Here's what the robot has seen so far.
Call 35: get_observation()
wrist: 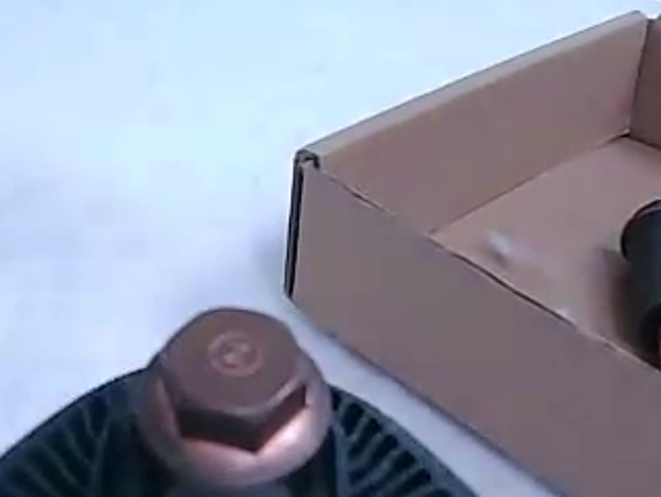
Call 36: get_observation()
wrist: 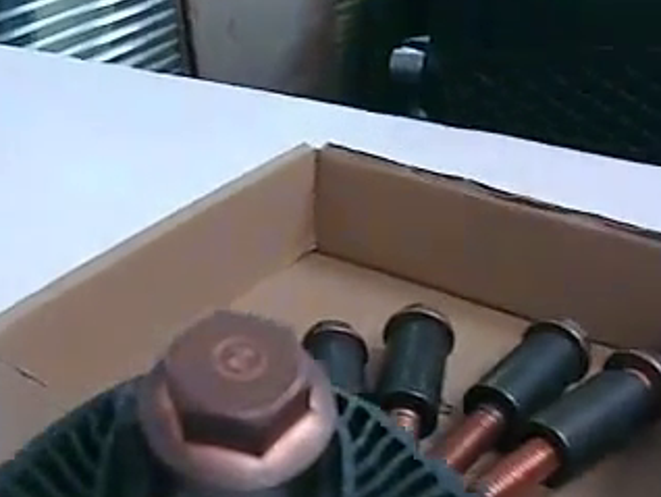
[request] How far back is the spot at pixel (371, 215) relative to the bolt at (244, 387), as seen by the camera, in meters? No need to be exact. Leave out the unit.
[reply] 0.21
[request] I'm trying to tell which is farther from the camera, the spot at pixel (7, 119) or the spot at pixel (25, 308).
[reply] spot at pixel (7, 119)
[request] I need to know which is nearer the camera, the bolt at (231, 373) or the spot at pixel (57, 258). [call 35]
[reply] bolt at (231, 373)
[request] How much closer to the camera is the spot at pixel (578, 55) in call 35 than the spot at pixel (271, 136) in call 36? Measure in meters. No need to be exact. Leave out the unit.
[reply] 0.13
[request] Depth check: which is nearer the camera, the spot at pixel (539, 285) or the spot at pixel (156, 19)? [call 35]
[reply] spot at pixel (539, 285)
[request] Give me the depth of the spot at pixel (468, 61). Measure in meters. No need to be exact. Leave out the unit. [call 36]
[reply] 0.78
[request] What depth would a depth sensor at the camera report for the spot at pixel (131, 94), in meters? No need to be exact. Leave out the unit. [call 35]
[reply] 0.31
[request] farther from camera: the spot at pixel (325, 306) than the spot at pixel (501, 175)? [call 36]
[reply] no
